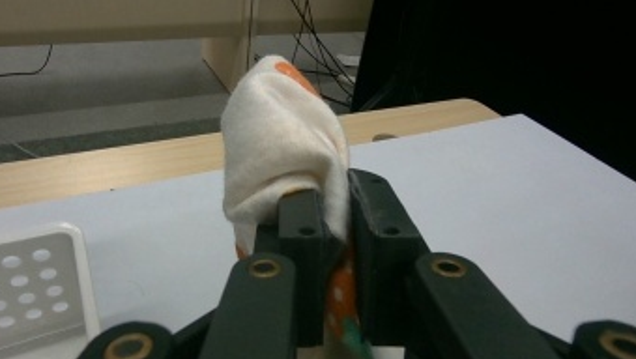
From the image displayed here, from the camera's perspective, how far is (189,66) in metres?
2.17

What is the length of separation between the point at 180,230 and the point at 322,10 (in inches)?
62.74

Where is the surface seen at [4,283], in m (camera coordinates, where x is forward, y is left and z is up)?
(0.222, 0.180, -0.060)

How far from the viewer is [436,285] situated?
0.07 meters

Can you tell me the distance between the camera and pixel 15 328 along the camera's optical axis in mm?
242

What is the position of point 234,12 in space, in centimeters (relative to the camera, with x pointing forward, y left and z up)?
(169.2, 35.4, 70.9)

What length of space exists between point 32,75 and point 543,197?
2.17 m

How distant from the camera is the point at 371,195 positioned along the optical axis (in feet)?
0.31

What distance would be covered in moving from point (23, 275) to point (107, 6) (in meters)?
1.52

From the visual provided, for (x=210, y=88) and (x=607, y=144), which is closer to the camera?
(x=607, y=144)

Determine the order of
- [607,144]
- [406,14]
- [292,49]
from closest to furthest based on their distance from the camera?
[607,144] → [406,14] → [292,49]

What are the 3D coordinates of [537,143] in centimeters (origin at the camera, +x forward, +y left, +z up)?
(61.1, -32.2, 5.4)

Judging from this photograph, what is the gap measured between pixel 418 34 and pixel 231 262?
4.180 feet

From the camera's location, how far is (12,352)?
244 millimetres

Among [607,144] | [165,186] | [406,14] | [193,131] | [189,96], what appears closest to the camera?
[165,186]

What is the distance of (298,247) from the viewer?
7.8cm

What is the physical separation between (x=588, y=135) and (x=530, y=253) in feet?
2.53

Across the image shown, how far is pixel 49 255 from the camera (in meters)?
0.23

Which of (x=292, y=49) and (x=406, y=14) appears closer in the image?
(x=406, y=14)

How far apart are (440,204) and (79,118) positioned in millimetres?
1654

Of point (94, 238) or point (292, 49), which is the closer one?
point (94, 238)

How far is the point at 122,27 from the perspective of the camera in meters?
1.51

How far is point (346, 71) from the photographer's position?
7.148 feet
